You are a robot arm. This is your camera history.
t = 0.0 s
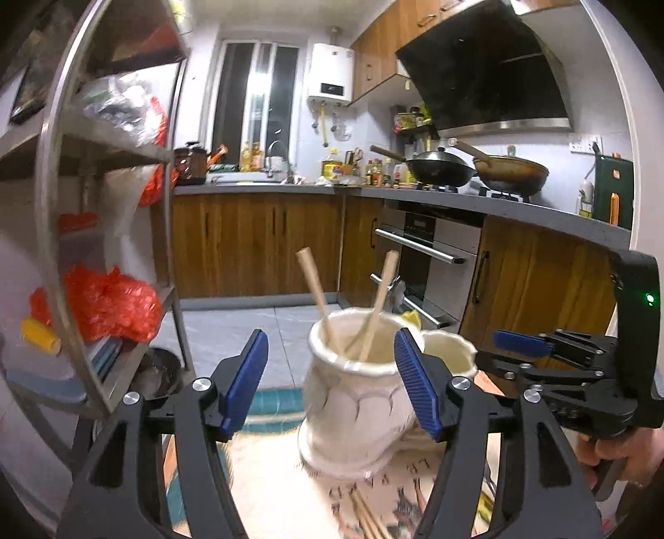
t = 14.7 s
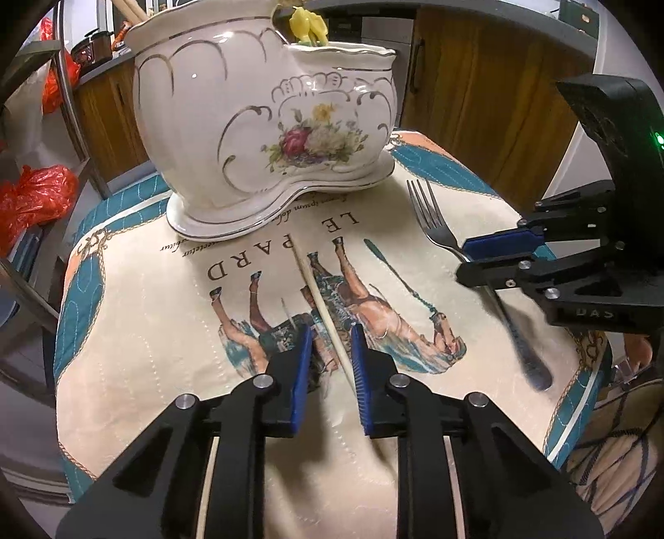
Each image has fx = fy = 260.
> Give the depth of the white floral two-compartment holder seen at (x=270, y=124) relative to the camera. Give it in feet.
0.4 ft
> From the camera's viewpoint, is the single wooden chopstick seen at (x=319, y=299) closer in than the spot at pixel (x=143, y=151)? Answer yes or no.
yes
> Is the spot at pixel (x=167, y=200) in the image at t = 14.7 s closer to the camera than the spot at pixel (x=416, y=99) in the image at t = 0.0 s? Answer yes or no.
yes
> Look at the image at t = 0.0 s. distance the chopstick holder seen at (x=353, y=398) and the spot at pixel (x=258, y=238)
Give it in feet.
4.7 ft
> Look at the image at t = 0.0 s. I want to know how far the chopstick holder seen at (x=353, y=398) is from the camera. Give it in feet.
0.5 ft
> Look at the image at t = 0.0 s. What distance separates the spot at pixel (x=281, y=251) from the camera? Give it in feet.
5.1 ft
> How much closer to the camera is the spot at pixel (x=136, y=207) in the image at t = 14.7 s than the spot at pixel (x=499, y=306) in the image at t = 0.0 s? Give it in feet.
1.2 ft
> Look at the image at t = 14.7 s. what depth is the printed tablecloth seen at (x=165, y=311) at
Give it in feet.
0.4 ft
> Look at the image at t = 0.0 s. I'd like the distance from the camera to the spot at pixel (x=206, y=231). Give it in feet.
4.5 ft
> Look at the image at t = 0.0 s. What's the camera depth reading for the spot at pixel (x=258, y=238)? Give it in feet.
4.9 ft
